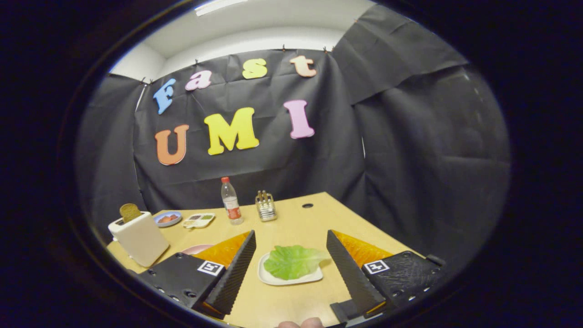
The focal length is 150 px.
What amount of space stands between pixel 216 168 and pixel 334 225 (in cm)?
82.2

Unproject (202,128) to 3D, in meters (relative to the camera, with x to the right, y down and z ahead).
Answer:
(-0.663, -0.311, 0.859)

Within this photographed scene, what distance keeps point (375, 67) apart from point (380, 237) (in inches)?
40.40

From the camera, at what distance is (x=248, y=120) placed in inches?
36.78

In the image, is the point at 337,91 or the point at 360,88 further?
the point at 337,91

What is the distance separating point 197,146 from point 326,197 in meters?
0.932

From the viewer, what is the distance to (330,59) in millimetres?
981

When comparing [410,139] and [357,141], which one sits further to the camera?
[357,141]

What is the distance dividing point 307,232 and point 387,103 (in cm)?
86.3

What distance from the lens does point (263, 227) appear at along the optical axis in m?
0.509

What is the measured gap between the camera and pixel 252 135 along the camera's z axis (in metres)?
0.943

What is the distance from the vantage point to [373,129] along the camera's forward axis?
858mm

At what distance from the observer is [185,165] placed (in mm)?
818

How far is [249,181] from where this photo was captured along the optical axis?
0.935m

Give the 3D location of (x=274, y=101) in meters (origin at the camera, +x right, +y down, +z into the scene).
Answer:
(-0.154, -0.541, 0.970)

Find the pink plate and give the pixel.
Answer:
[197, 248]

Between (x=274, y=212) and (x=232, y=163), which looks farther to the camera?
(x=232, y=163)

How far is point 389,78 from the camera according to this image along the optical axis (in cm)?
55.0
